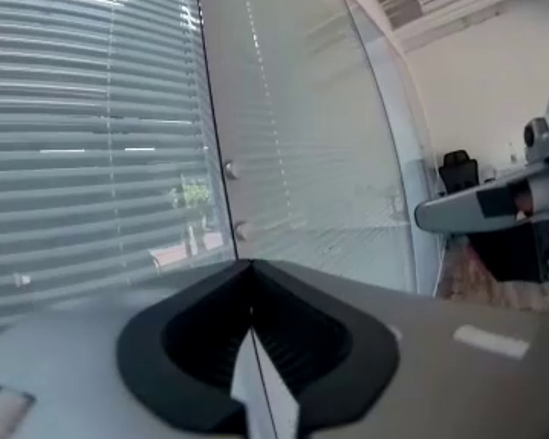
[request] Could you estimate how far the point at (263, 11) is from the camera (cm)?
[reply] Roughly 37.4 cm
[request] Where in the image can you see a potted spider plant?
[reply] Not visible
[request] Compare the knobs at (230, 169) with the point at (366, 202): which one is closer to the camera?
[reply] The knobs at (230, 169)
